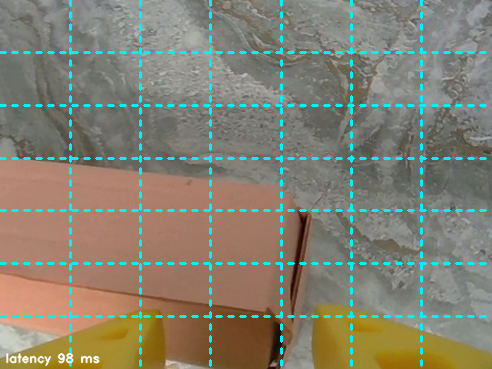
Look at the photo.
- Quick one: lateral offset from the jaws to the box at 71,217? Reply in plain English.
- The off-center distance of the box at 71,217 from the gripper centerline is 4.4 centimeters to the left.
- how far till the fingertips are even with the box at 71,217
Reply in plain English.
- Counting only the direction the gripper points, the box at 71,217 is ahead of the jaw tips by 3.1 centimeters.
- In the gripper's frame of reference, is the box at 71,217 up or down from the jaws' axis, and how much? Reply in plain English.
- For the arm to point straight at the box at 71,217, its up/down shift in the gripper's own frame is 0.8 centimeters up.
